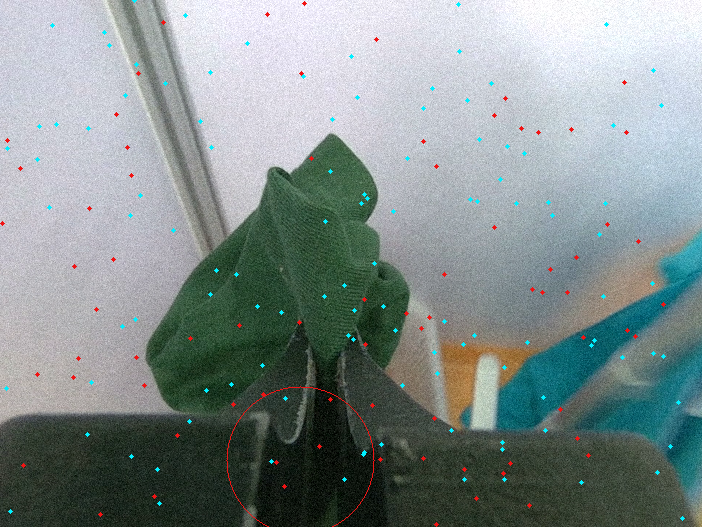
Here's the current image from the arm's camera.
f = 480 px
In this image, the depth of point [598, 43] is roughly 39.5 cm.
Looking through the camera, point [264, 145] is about 51.8 cm away.
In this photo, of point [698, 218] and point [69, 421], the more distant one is point [698, 218].
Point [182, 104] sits 49.3 cm from the camera.
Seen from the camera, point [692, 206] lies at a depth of 49.2 cm.
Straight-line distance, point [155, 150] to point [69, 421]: 51.9 cm.
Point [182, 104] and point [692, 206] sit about 53.5 cm from each other.
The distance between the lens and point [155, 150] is 49.7 cm.
